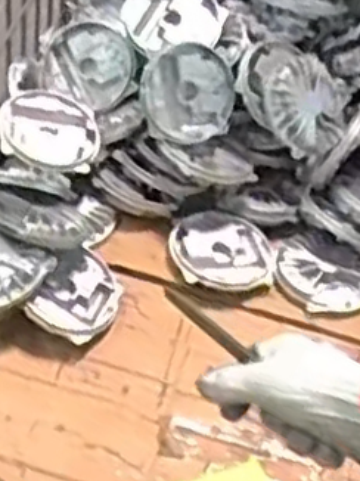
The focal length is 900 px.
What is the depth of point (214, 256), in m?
0.960
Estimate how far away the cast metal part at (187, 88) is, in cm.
99.5
